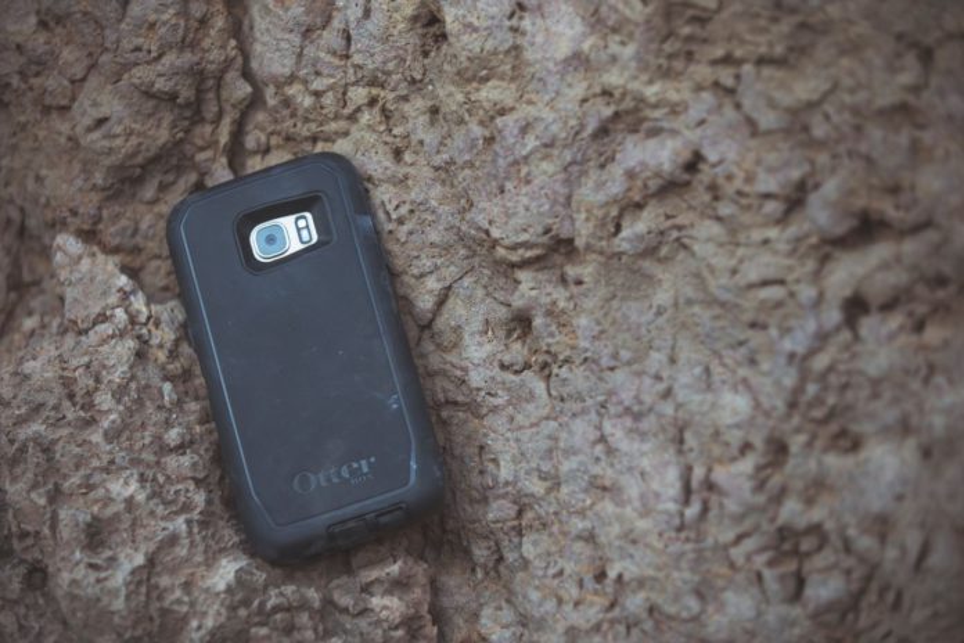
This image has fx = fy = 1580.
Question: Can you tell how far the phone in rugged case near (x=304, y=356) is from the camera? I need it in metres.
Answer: Somewhere near 0.626 m.

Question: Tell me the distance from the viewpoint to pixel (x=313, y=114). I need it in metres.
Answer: Around 0.664 m.

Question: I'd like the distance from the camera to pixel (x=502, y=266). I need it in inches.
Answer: I'd estimate 24.7 in.

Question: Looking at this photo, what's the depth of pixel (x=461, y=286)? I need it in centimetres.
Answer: It's roughly 63.9 cm from the lens.

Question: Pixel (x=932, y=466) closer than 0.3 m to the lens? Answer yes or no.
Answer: No

